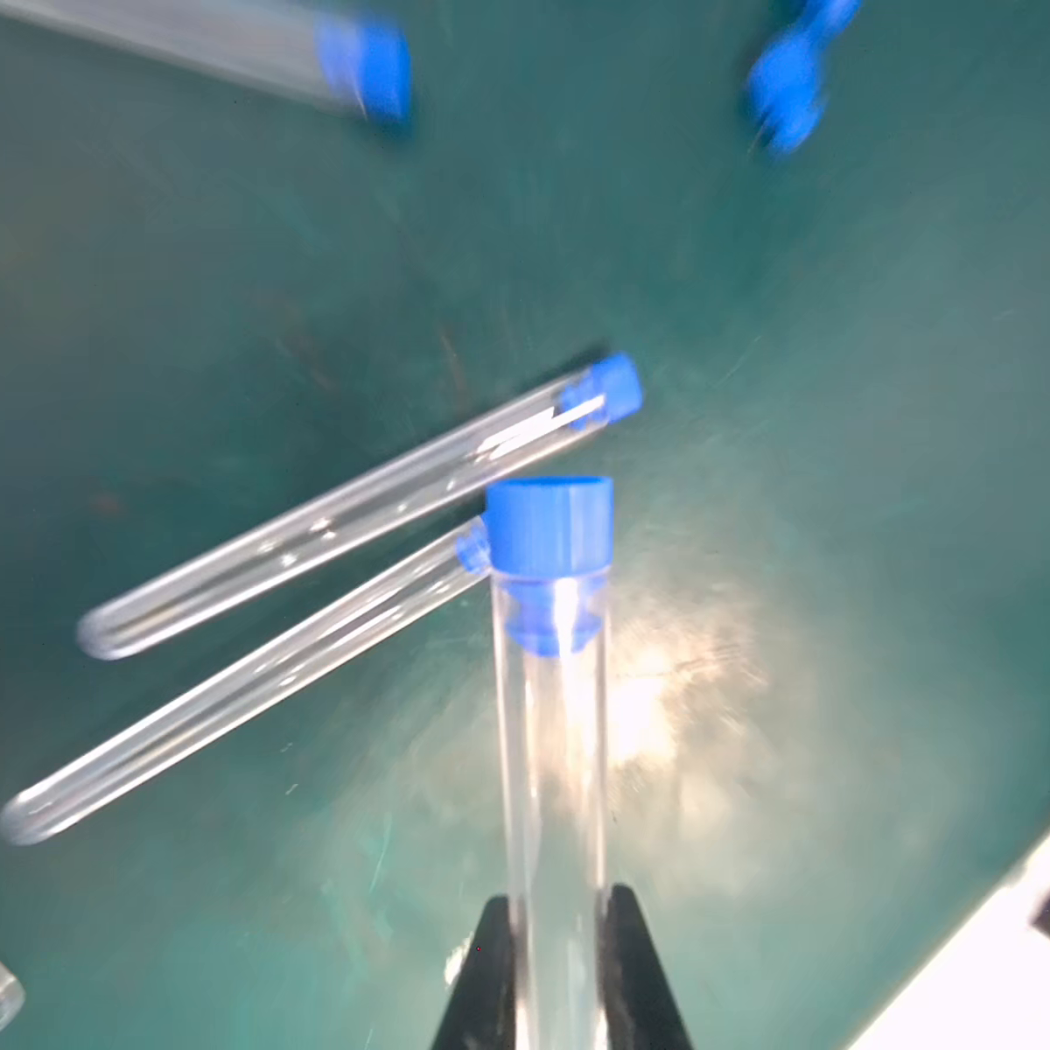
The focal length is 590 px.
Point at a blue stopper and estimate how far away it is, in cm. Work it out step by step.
Location: (784, 85)
Opposite edges: (748, 98), (820, 86)
Apparent size = √((820 - 748)² + (98 - 86)²) = 73 px
Physical size ≈ 2.1 cm
Depth = focal length · physical size / apparent size = 590 · 2.1 / 73 = 17.0 cm
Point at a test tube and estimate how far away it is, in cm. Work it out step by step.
Location: (539, 424)
Opposite edges: (83, 649), (636, 376)
Apparent size = √((636 - 83)² + (649 - 376)²) = 617 px
Physical size ≈ 17.0 cm
Depth = focal length · physical size / apparent size = 590 · 17.0 / 617 = 16.3 cm
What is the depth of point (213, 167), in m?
0.152
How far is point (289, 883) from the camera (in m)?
0.178
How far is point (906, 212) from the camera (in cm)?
17.2
